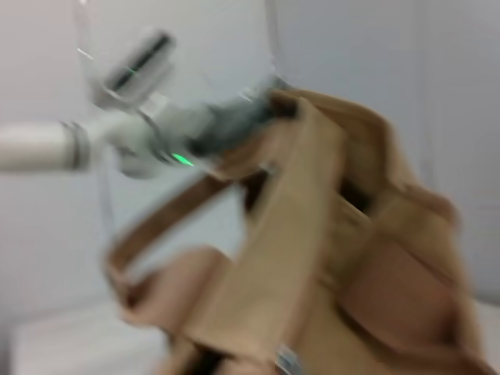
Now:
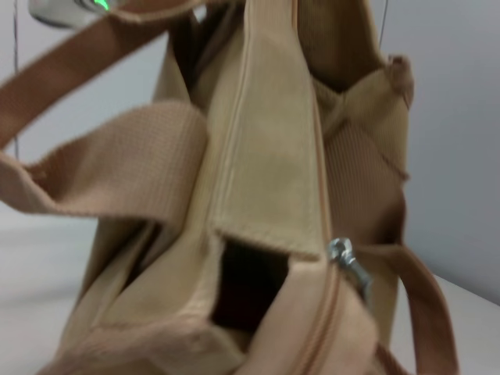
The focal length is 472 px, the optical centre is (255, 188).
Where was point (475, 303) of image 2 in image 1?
out of view
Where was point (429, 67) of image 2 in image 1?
[477, 120]
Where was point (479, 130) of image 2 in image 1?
out of view
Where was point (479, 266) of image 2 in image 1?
out of view
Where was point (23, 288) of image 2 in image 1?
out of view
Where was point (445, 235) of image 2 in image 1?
out of view
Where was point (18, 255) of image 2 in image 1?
out of view
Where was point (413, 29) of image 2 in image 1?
[451, 90]
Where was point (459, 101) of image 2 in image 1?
out of view
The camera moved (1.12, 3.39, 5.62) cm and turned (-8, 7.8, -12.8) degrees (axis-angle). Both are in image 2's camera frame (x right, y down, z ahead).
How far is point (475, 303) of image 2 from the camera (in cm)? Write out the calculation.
Match in image 1: out of view, so can't triangulate
Estimated depth ≈ 63.4 cm
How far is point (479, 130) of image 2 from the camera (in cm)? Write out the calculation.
Match in image 1: out of view, so can't triangulate
Estimated depth ≈ 62.0 cm
